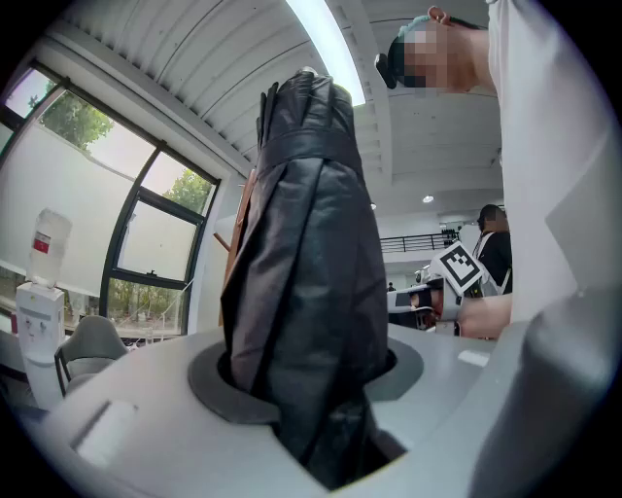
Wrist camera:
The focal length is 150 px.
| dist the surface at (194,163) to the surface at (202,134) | 46 cm. |
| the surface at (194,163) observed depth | 154 cm. |
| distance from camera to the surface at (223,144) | 153 cm. |
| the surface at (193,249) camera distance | 153 cm. |
